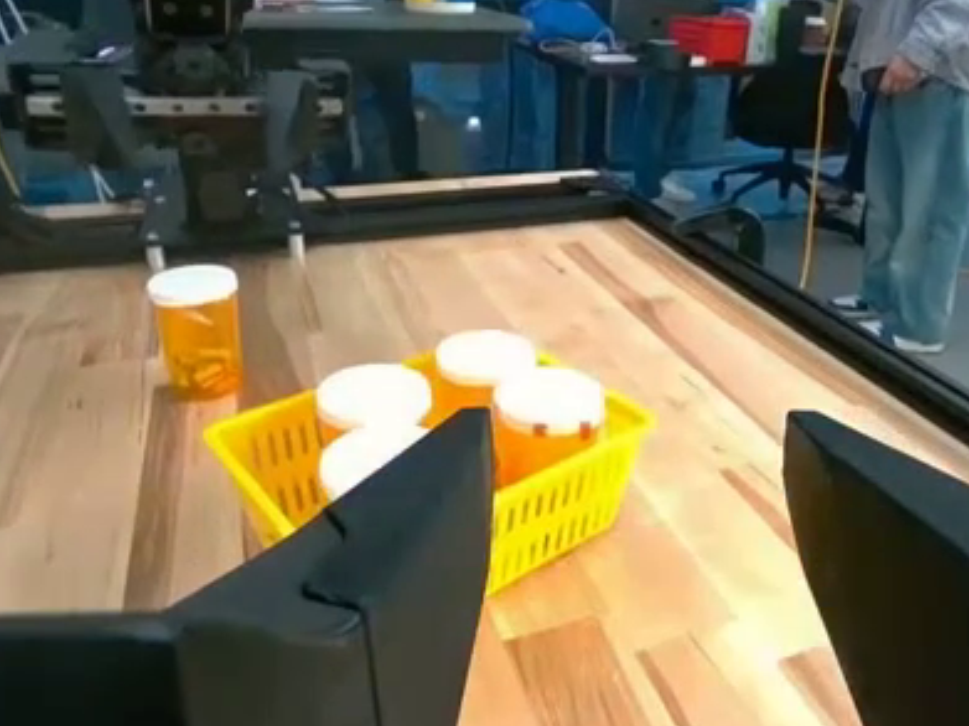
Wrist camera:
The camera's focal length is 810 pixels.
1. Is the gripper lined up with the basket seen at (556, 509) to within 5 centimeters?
No.
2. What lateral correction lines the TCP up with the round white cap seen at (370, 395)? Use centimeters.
9.2 centimeters to the left.
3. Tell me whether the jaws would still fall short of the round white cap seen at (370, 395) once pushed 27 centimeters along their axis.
No.
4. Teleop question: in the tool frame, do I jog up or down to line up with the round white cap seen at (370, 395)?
Down.
